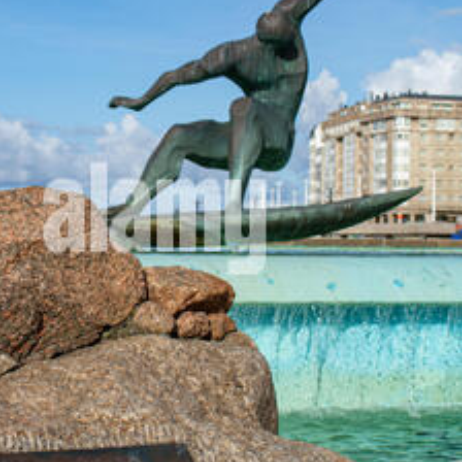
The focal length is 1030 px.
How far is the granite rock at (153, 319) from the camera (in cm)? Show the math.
Edge pixels: (132, 319), (174, 319)
Physical size ≈ 19.9 cm
Apparent size = 174 - 132 = 42 px
Distance = focal length · physical size / apparent size = 1030 · 19.9 / 42 = 488.0 cm
